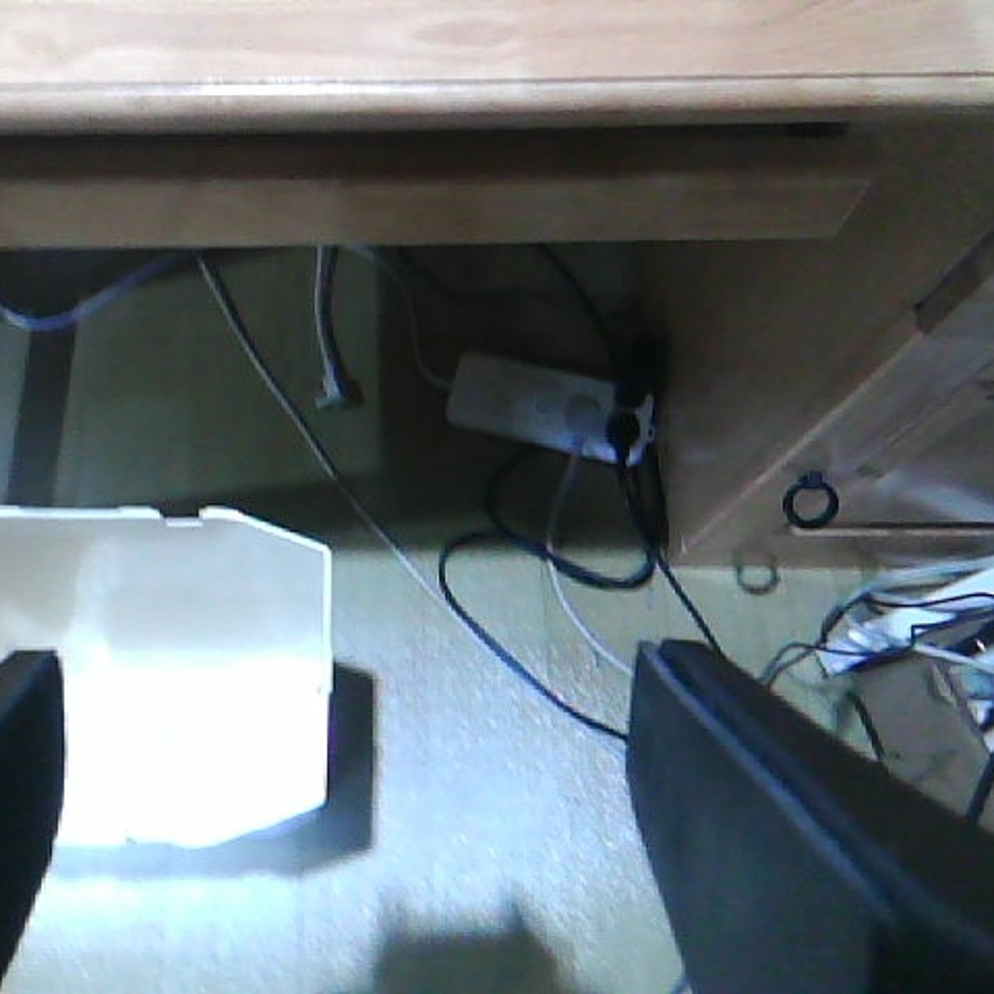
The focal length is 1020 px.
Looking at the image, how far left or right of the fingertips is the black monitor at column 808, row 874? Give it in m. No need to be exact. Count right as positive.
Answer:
0.03
